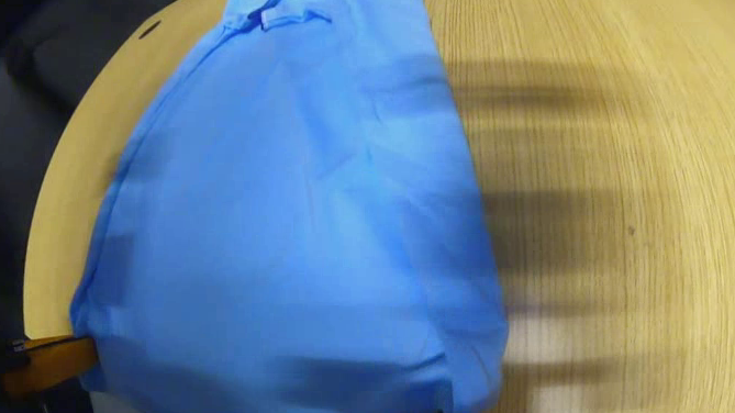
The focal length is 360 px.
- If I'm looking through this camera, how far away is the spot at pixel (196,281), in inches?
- 7.5 in
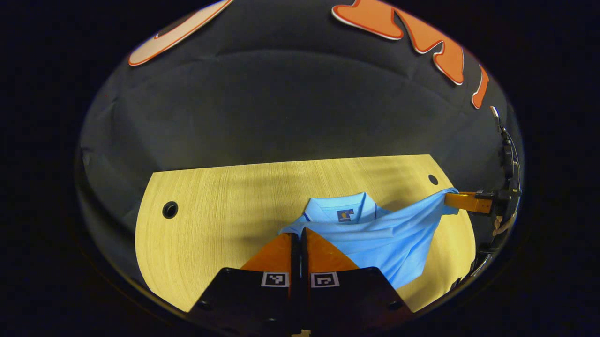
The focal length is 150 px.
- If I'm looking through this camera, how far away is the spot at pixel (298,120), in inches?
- 11.5 in
